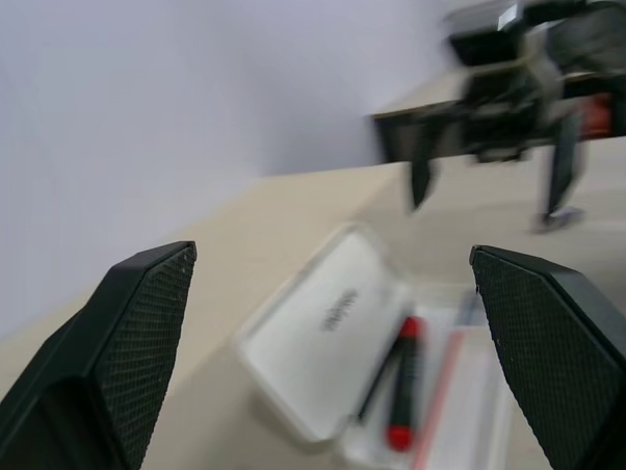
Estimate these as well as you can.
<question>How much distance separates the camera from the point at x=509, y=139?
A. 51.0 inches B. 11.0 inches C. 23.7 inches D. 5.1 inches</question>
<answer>B. 11.0 inches</answer>
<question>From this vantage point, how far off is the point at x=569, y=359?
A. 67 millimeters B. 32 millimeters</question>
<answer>A. 67 millimeters</answer>
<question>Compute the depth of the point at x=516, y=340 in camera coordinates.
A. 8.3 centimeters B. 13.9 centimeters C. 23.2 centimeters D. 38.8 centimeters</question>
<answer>A. 8.3 centimeters</answer>
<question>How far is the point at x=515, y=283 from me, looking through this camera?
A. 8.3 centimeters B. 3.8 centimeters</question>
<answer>A. 8.3 centimeters</answer>
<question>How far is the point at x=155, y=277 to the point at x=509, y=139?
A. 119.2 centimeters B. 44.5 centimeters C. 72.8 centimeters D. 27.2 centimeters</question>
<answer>D. 27.2 centimeters</answer>
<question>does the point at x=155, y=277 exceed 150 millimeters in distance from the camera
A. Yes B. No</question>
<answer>B. No</answer>
